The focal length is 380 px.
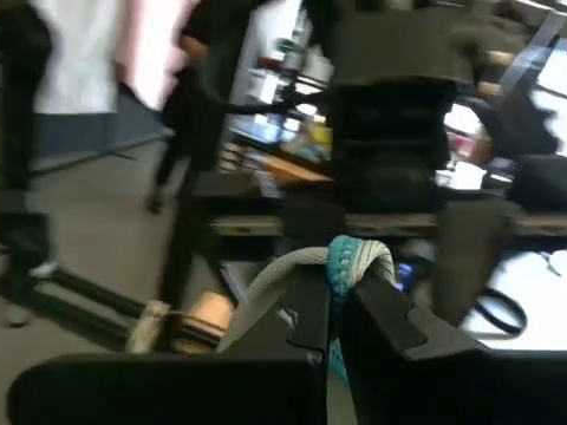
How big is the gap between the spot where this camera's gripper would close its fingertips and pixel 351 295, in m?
0.025

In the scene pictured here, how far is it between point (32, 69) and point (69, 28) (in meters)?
2.519

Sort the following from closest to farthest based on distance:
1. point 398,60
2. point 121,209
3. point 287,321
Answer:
point 287,321 < point 398,60 < point 121,209

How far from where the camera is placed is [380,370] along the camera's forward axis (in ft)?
0.219

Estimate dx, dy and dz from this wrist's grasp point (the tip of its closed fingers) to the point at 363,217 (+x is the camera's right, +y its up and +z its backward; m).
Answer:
(0.021, 0.015, -0.070)

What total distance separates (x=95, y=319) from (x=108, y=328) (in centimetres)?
3.0

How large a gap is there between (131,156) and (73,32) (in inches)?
44.12

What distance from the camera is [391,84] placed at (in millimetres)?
139

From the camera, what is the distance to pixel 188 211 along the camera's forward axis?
47.9 cm

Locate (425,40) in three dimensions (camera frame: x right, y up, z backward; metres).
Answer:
(0.052, 0.063, -0.136)

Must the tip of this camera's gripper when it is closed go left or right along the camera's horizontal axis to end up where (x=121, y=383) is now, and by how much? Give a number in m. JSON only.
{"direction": "left", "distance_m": 0.030}

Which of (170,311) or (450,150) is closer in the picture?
(450,150)

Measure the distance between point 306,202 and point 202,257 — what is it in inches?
14.42

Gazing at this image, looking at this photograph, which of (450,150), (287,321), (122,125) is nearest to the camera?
(287,321)

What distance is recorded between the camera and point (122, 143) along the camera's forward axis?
11.430ft

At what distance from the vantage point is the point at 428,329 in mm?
64

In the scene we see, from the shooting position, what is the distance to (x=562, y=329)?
2.903 meters

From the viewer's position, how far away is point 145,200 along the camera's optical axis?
280.4 cm

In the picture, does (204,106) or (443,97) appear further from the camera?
(204,106)

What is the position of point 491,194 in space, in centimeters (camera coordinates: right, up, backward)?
(8.9, 0.8, -15.9)

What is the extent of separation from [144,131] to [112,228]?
1.630m

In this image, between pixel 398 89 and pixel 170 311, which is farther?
pixel 170 311

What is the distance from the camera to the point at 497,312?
2794 millimetres

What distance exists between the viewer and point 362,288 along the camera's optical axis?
0.082 metres

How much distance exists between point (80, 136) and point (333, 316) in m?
3.394

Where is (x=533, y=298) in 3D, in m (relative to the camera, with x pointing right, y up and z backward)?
(2.214, -0.759, -3.275)

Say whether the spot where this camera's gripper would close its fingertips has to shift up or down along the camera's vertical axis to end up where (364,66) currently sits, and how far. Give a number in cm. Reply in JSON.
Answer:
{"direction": "up", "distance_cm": 7.1}
